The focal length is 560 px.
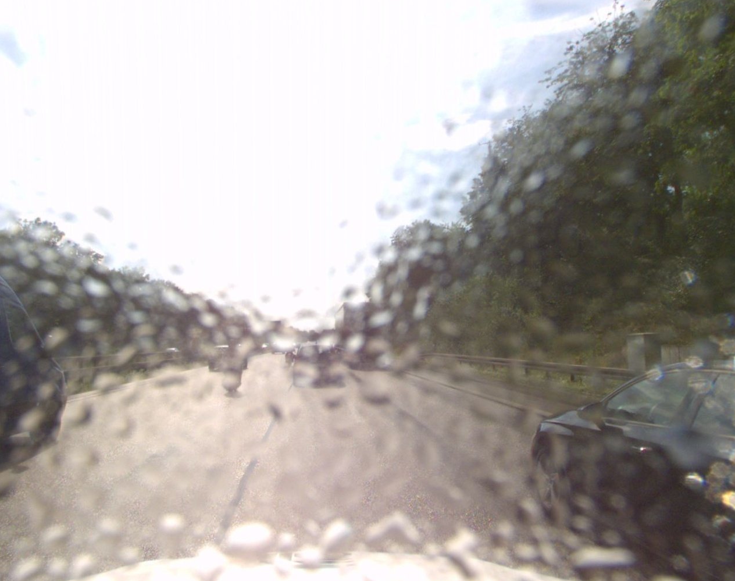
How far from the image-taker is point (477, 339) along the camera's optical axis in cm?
3760

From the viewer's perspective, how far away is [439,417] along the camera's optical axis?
38.0 feet

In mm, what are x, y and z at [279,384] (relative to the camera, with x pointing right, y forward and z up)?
(-3341, 20705, -3492)

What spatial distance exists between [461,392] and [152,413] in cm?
895

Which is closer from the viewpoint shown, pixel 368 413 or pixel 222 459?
pixel 222 459

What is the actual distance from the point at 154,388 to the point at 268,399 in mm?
5712

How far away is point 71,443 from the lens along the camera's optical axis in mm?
8211

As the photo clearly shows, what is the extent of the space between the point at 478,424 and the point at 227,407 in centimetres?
610

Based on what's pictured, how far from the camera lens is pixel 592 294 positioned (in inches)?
1169

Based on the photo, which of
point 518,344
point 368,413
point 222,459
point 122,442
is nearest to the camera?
point 222,459

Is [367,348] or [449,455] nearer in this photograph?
[449,455]

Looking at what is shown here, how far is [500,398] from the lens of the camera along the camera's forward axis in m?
15.1

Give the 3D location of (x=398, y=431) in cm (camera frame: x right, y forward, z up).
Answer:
(49, 949, -236)

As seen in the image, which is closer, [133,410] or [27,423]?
[27,423]

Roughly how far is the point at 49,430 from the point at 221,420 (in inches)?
135

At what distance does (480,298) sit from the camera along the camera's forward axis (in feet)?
135

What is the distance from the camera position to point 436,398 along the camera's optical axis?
49.9ft

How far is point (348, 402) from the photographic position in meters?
14.4

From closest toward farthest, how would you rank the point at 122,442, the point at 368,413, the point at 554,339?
the point at 122,442 < the point at 368,413 < the point at 554,339

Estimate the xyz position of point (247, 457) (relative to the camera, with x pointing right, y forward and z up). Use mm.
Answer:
(-1605, 7200, -2191)

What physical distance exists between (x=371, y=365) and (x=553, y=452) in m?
29.3

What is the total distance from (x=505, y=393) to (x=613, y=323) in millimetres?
11645

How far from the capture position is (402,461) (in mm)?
7176
